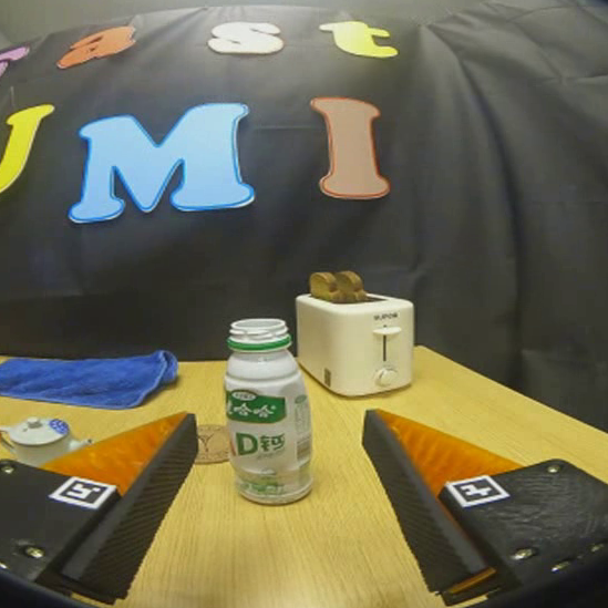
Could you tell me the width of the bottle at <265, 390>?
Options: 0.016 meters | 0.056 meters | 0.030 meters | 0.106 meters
0.056 meters
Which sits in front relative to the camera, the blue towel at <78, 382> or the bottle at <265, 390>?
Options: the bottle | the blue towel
the bottle
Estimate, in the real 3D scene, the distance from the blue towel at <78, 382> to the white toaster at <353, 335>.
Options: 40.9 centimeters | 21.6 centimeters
40.9 centimeters
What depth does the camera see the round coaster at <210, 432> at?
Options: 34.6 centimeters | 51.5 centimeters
34.6 centimeters
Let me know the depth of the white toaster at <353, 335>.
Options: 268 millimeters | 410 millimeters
410 millimeters
